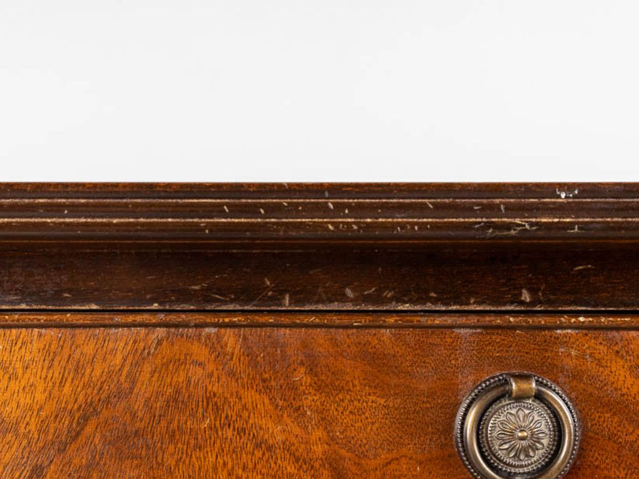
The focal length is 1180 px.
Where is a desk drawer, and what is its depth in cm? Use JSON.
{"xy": [221, 439], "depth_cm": 45.3}
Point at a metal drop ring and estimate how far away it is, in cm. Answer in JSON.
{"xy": [517, 432], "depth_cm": 44.9}
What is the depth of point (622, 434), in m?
0.453
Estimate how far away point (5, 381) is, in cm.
45.4
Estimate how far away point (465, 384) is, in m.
0.454
